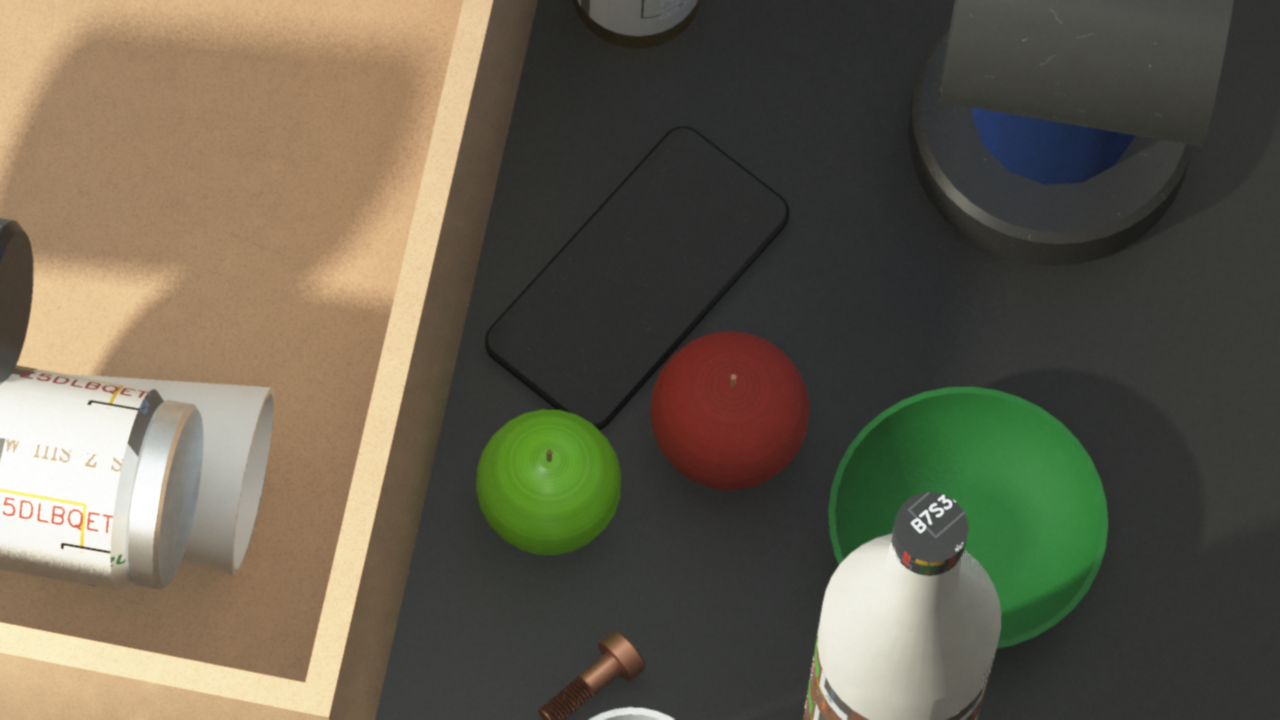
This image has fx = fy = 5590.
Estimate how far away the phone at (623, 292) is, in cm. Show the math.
Physical size ≈ 14.9 cm
Endpoints: (534, 392), (738, 164)
Apparent size = √((738 - 534)² + (392 - 164)²) = 306 px
Depth = focal length · physical size / apparent size = 5590 · 14.9 / 306 = 272.2 cm
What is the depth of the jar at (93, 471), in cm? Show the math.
Physical size ≈ 8.9 cm
Endpoints: (74, 582), (109, 381)
Apparent size = √((109 - 74)² + (582 - 381)²) = 204 px
Depth = focal length · physical size / apparent size = 5590 · 8.9 / 204 = 243.9 cm
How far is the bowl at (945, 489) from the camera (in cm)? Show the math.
Physical size ≈ 12.6 cm
Endpoints: (854, 440), (1097, 570)
Apparent size = √((1097 - 854)² + (570 - 440)²) = 276 px
Depth = focal length · physical size / apparent size = 5590 · 12.6 / 276 = 255.2 cm
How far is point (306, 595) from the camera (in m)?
2.555
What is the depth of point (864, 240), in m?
2.628
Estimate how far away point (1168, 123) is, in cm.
230.0
